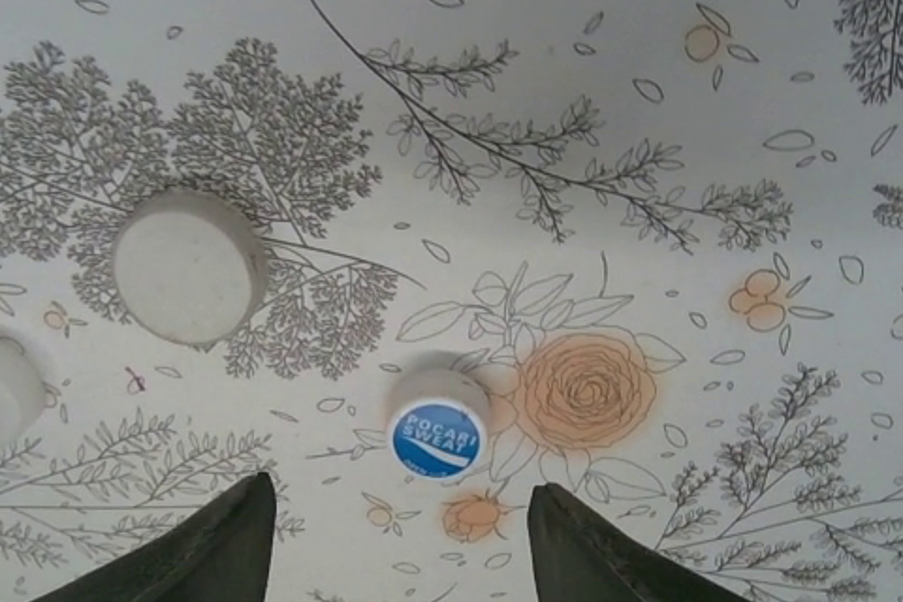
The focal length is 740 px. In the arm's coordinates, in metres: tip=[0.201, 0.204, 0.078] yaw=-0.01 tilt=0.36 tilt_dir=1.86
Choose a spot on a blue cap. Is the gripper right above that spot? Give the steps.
Blue cap: at (437, 435)
Going straight down, the gripper lands at: (430, 345)
Gap right in the picture ~ 0.004 m
Gap up in the picture ~ -0.021 m
Picture right, in the arm's axes = (cos(yaw), sin(yaw)) = (cos(-0.01), sin(-0.01)) = (1.000, -0.010)
Picture up, in the arm's axes = (-sin(yaw), cos(yaw)) = (0.010, 1.000)
Move = gap right * picture right + gap up * picture up = 0.004 * (1.000, -0.010) + (-0.021) * (0.010, 1.000) = (0.004, -0.021) m
Target = tip + move = (0.201, 0.204) + (0.004, -0.021) = (0.205, 0.183) m
Length of the move = sqrt(0.004**2 + (-0.021)**2) = 0.021 m
Lined up (within 0.02 m)? 0.021 >= 0.02, so no
